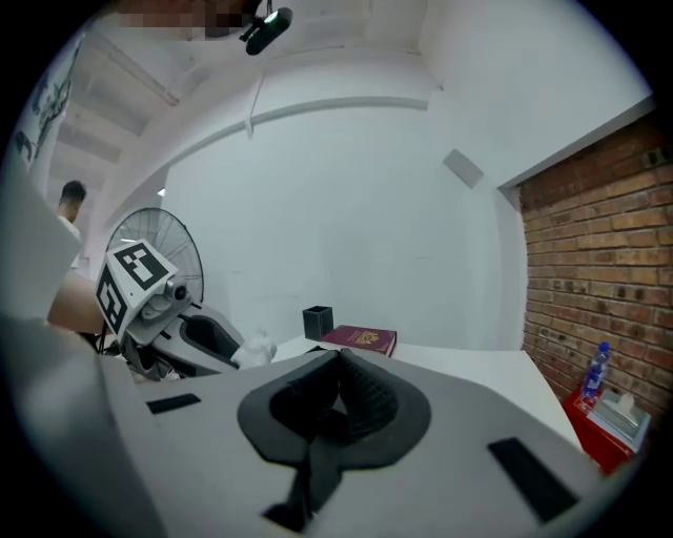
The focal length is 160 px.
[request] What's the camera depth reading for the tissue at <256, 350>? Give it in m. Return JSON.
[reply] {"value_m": 0.158}
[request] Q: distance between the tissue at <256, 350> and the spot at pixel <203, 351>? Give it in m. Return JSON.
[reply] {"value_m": 0.058}
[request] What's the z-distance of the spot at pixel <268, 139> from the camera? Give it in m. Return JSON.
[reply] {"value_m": 0.954}
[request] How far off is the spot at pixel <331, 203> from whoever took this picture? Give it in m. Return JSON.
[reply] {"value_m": 0.905}
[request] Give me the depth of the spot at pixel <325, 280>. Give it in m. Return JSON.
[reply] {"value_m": 0.907}
